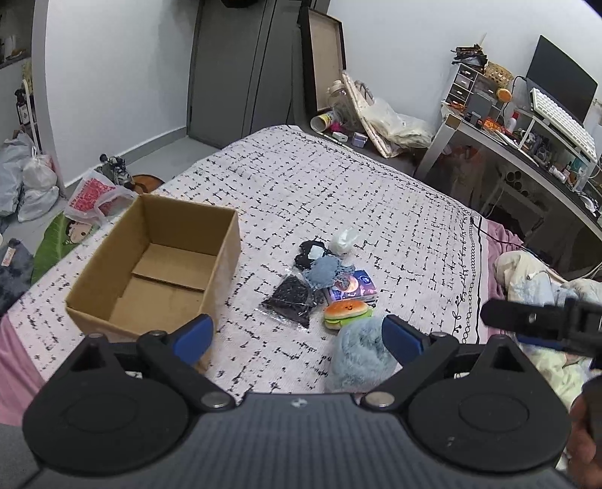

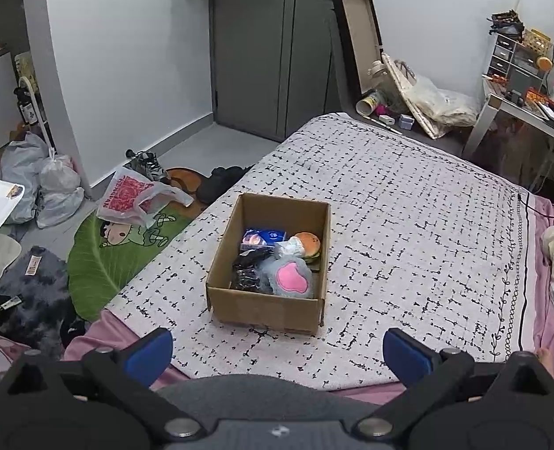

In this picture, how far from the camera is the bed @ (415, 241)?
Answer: The camera is separated from the bed @ (415, 241) by 58.0 centimetres.
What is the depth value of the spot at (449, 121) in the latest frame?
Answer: The spot at (449, 121) in the latest frame is at a depth of 96.0 centimetres.
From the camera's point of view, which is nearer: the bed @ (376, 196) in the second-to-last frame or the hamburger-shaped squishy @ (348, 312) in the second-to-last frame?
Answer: Checking the bed @ (376, 196) in the second-to-last frame against the hamburger-shaped squishy @ (348, 312) in the second-to-last frame, the one with less depth is the hamburger-shaped squishy.
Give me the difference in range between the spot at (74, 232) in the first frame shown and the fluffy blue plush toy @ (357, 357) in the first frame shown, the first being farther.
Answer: From the viewpoint, the spot at (74, 232) in the first frame shown is farther than the fluffy blue plush toy @ (357, 357) in the first frame shown by approximately 60.2 centimetres.
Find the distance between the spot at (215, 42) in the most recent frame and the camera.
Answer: Judging by eye, the spot at (215, 42) in the most recent frame is 156.5 centimetres from the camera.
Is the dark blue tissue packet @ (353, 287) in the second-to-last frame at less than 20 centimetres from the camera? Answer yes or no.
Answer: No
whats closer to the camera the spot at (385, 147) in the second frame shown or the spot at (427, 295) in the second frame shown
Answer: Comparing the spot at (385, 147) in the second frame shown with the spot at (427, 295) in the second frame shown, the nearer to the camera is the spot at (427, 295) in the second frame shown.
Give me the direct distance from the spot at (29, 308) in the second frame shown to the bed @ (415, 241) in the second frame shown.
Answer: The actual distance between the spot at (29, 308) in the second frame shown and the bed @ (415, 241) in the second frame shown is close to 120.0 centimetres.
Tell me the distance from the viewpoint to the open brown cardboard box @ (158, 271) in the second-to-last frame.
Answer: From the lens, the open brown cardboard box @ (158, 271) in the second-to-last frame is about 36.0 centimetres away.
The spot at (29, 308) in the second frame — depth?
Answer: The depth of the spot at (29, 308) in the second frame is 88.9 centimetres.
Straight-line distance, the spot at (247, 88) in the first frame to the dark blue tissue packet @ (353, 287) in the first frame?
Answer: The spot at (247, 88) in the first frame and the dark blue tissue packet @ (353, 287) in the first frame sit about 130.3 centimetres from each other.
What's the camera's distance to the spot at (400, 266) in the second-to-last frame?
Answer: The spot at (400, 266) in the second-to-last frame has a depth from the camera of 44.7 centimetres.
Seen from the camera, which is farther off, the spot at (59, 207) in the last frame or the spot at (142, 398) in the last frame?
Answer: Out of the spot at (59, 207) in the last frame and the spot at (142, 398) in the last frame, the one further from the camera is the spot at (59, 207) in the last frame.
